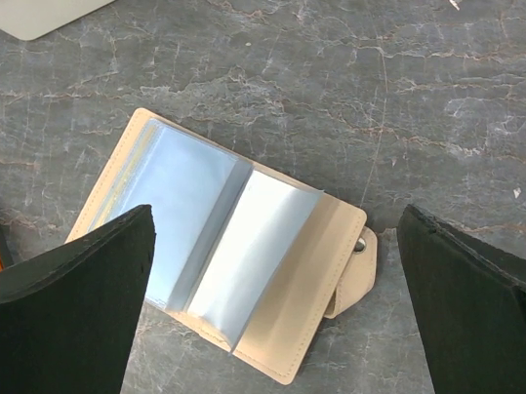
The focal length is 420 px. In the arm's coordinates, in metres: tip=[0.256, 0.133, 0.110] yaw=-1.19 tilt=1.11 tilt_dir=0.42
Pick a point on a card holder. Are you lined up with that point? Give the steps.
Card holder: pixel (323, 276)
Spot straight below the gripper: (290, 229)
Gap right in the image ≈ 0.018 m
Gap up in the image ≈ -0.025 m
Image right, in the arm's axes = (cos(yaw), sin(yaw)) = (cos(-1.19), sin(-1.19)) = (0.372, -0.928)
Image up, in the arm's axes = (-sin(yaw), cos(yaw)) = (0.928, 0.372)
Move = gap right × image right + gap up × image up = 0.018 × (0.372, -0.928) + (-0.025) × (0.928, 0.372) = (-0.017, -0.026) m
Target = tip + move = (0.256, 0.133) + (-0.017, -0.026) = (0.239, 0.107) m
Distance to move = √((-0.017)² + (-0.026)²) = 0.031 m
Lined up (within 0.02 m)? 0.031 ≥ 0.02, so no
